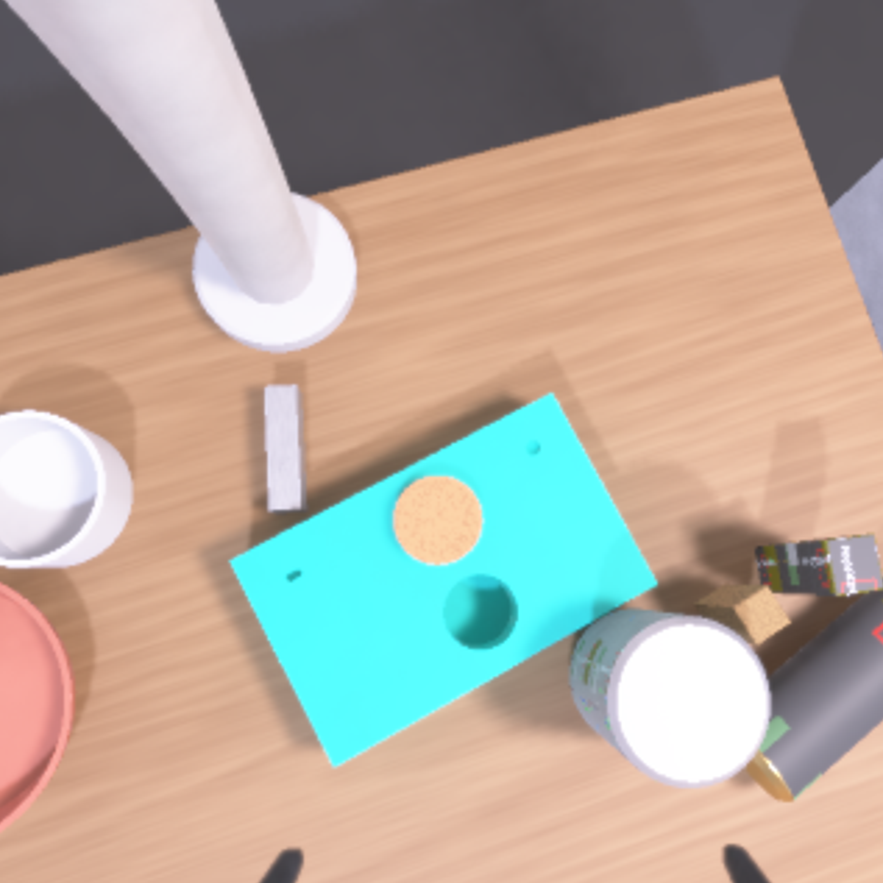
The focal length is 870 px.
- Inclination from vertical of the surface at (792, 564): 0°
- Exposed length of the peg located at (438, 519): 1.0 cm
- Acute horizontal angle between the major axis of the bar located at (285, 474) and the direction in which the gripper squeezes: 86°
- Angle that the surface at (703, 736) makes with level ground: 0°
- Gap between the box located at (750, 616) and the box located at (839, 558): 1.6 cm
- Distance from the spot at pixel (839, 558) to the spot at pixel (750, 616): 5.2 cm
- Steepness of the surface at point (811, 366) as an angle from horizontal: 0°
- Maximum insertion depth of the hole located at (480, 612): 4.0 cm
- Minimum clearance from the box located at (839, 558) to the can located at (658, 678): 5.2 cm
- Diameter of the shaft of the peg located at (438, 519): 4.5 cm
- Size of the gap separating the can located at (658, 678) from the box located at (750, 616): 1.4 cm
